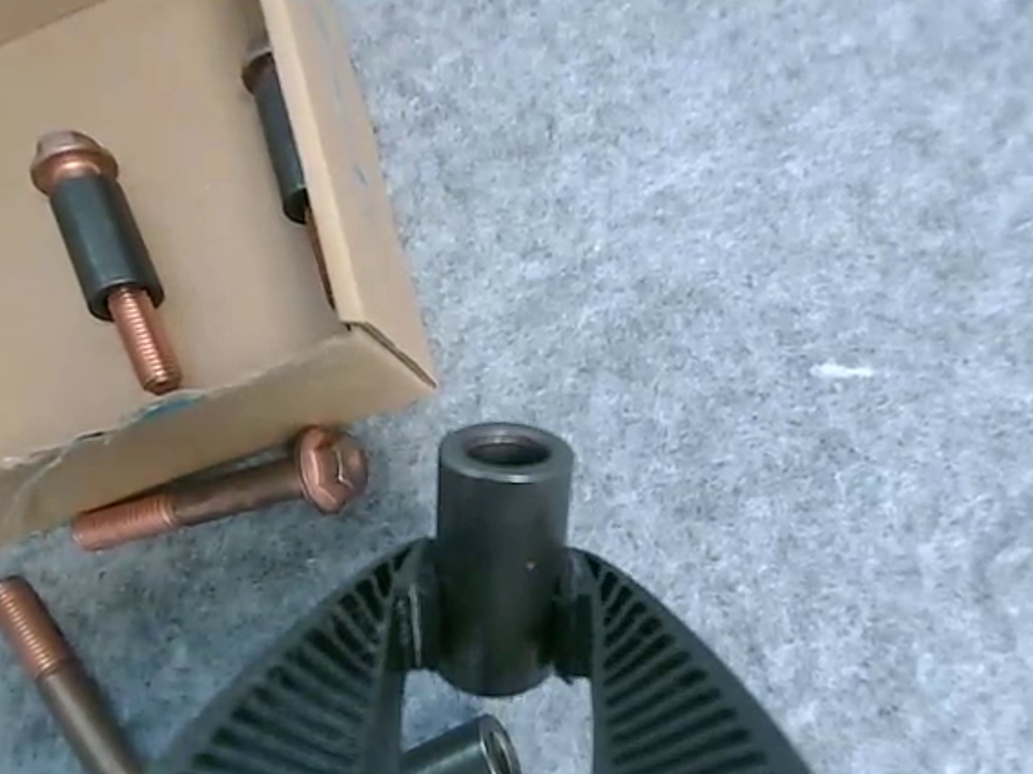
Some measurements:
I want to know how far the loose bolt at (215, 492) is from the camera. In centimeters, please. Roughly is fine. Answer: Approx. 20 cm
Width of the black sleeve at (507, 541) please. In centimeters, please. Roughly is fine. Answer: Approx. 2 cm
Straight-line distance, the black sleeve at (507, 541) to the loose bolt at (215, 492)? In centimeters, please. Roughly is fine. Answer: Approx. 11 cm
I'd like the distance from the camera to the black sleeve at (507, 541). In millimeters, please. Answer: Approx. 113 mm
